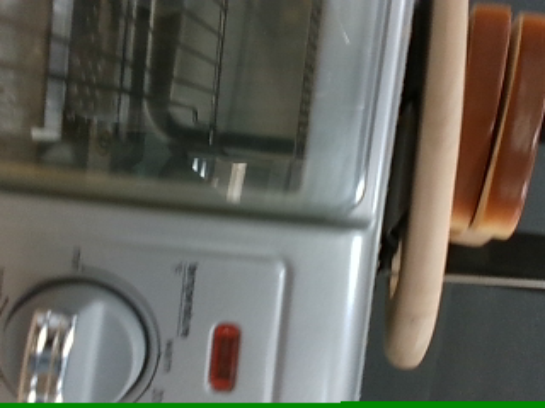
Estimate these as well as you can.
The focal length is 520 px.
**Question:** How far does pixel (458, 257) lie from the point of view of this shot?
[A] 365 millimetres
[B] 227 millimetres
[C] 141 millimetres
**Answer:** B

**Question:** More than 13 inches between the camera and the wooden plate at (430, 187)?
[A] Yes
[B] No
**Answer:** B

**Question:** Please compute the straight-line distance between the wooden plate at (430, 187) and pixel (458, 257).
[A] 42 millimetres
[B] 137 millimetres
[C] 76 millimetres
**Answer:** C

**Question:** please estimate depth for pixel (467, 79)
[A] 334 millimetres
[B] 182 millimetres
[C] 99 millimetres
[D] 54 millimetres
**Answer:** B

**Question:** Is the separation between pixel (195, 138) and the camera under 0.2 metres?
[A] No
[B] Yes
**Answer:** B

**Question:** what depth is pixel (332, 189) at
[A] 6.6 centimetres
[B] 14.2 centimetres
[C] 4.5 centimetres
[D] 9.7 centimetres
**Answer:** B

